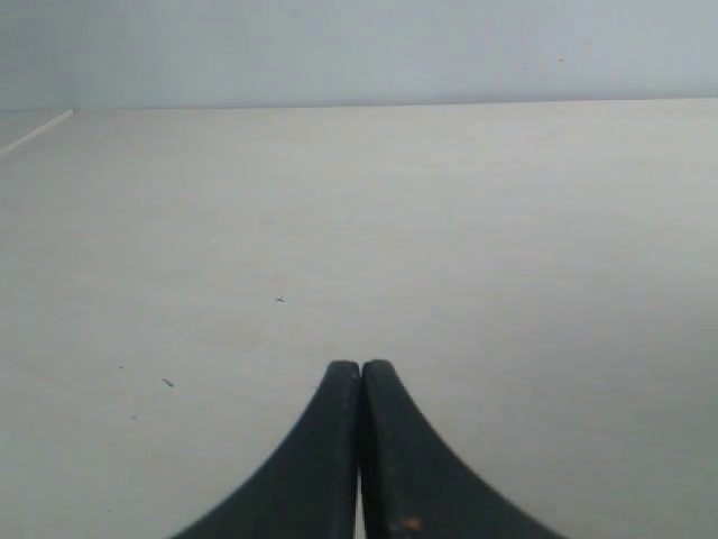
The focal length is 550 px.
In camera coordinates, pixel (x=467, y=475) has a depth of 7.5 centimetres.
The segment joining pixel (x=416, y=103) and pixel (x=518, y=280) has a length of 38.2 centimetres.
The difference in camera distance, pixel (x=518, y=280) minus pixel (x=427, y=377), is 5.7 centimetres.
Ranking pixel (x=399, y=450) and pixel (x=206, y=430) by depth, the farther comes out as pixel (x=206, y=430).
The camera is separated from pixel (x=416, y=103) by 73.8 centimetres.
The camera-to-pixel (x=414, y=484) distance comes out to 7.2 centimetres.
